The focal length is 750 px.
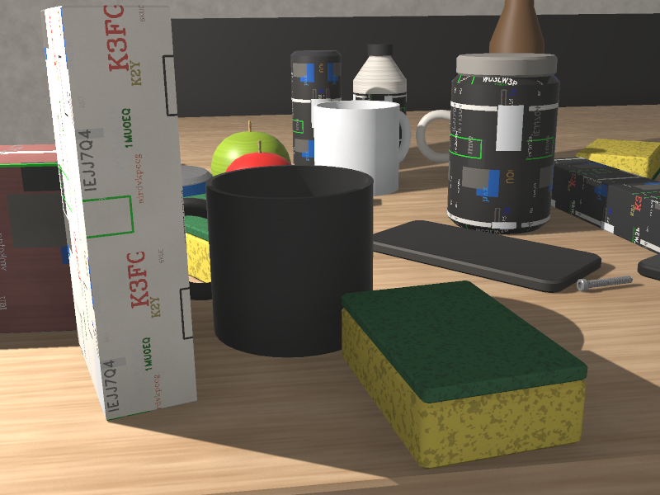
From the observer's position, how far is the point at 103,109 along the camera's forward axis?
290 mm

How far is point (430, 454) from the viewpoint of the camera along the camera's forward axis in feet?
0.93

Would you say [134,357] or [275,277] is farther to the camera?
[275,277]

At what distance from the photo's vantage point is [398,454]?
0.973 ft

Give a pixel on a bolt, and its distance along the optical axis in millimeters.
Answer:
[602,282], 472 millimeters

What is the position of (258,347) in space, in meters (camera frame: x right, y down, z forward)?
(-0.036, 0.051, 0.384)

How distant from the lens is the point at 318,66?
0.77m

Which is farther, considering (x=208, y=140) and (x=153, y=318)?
(x=208, y=140)

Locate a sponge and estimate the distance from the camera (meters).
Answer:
(461,373), 0.287 meters

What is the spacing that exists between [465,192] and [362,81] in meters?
0.33

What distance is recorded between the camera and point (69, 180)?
33.0 cm

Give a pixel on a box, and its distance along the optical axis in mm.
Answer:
(123, 200), 302 mm

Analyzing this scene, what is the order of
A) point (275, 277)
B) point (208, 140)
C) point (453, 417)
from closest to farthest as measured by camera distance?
point (453, 417), point (275, 277), point (208, 140)

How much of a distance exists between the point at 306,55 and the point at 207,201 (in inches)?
16.47

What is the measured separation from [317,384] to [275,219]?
0.266ft

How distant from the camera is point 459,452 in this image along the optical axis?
286mm

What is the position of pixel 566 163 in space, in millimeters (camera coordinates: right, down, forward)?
(215, -76, 684)

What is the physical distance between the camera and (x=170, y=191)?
0.31 meters

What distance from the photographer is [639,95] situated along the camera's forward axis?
146.7cm

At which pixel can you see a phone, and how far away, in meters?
(487, 255), 0.518 meters

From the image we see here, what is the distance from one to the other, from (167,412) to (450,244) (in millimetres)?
276
